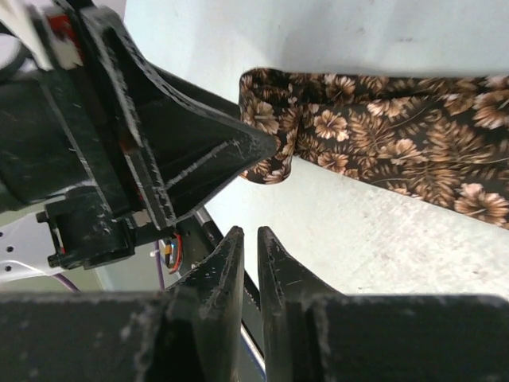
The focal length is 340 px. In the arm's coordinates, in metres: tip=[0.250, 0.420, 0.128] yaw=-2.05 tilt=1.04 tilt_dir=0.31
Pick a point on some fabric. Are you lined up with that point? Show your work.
Fabric: pixel (469, 143)
Where the gripper would land if lowered straight down: (385, 192)
Gap right in the picture ≈ 0.046 m
Gap up in the picture ≈ 0.034 m
Picture right, in the arm's axes = (cos(yaw), sin(yaw)) = (cos(-2.05), sin(-2.05)) = (-0.461, -0.887)
Picture up, in the arm's axes = (-sin(yaw), cos(yaw)) = (0.887, -0.461)
Move = gap right × picture right + gap up × picture up = 0.046 × (-0.461, -0.887) + 0.034 × (0.887, -0.461) = (0.009, -0.056) m
New position = tip + move = (0.250, 0.420) + (0.009, -0.056) = (0.259, 0.364) m
Length of the move = √(0.009² + (-0.056)²) = 0.057 m
Lined up (within 0.02 m)? 0.057 ≥ 0.02, so no
